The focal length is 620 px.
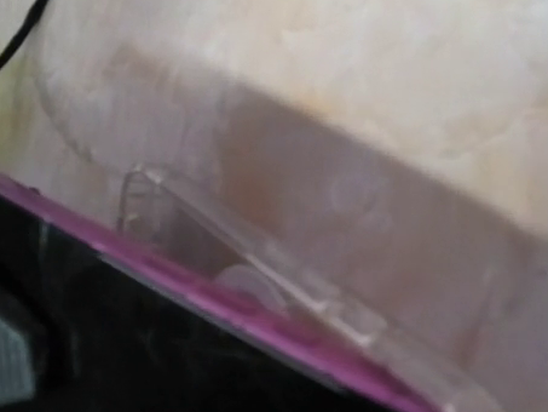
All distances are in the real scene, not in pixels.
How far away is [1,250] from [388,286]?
88 mm

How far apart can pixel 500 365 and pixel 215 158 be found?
105 mm

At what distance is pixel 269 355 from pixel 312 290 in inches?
2.39

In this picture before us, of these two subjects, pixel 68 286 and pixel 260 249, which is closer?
pixel 68 286

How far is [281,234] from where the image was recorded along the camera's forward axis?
158mm

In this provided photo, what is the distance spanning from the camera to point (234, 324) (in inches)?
3.59

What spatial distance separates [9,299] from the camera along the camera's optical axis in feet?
0.430

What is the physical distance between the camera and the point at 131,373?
108 mm

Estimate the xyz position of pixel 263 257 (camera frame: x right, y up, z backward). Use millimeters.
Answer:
(-3, -14, -162)

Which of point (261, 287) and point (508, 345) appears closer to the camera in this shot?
point (508, 345)

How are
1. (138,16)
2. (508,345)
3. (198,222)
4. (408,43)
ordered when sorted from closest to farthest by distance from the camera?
1. (508,345)
2. (408,43)
3. (198,222)
4. (138,16)

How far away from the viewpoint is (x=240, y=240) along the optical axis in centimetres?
17.0

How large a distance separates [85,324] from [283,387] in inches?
1.94

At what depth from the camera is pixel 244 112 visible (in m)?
0.175

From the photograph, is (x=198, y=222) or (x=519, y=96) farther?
(x=198, y=222)

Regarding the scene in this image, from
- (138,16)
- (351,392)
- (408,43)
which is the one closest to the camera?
(351,392)

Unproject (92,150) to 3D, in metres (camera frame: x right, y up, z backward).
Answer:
(-0.076, 0.023, -0.252)

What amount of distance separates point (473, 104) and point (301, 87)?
0.052 m

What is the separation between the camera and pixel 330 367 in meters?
0.082

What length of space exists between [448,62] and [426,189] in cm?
2.7

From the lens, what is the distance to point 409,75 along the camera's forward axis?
13.2 centimetres

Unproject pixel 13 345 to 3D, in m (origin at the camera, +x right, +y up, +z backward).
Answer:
(-0.056, -0.030, -0.124)

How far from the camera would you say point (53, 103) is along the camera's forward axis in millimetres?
295
